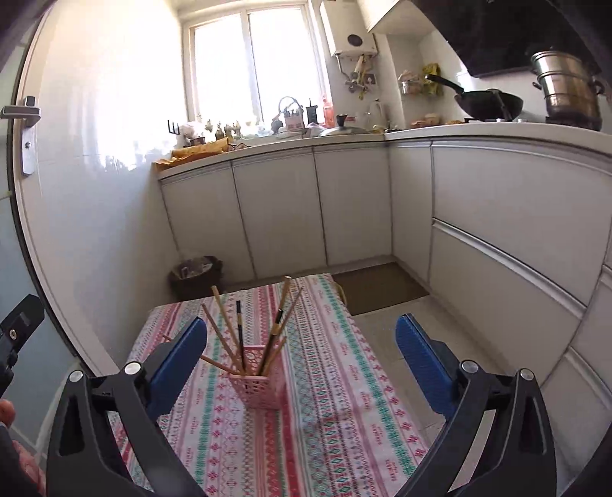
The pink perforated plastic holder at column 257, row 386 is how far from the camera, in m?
~0.322 metres

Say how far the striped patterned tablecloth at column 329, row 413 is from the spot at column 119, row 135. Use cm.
~113.0 centimetres

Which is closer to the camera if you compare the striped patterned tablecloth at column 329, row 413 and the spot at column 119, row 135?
the striped patterned tablecloth at column 329, row 413

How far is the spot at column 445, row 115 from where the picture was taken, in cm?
~113.4 centimetres

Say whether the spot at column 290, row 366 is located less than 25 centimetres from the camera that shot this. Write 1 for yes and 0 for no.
0

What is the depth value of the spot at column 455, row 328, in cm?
~80.4 centimetres

